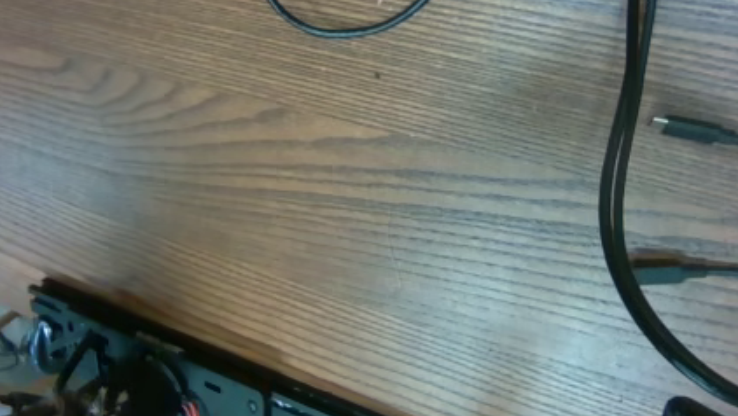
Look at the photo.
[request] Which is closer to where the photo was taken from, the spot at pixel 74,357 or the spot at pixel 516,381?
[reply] the spot at pixel 516,381
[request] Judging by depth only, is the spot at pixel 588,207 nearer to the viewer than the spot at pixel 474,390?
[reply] yes
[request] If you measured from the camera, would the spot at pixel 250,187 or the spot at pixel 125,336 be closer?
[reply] the spot at pixel 250,187
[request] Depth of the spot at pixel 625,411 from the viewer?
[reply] 32.3 cm
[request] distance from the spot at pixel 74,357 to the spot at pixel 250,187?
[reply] 22.9 cm
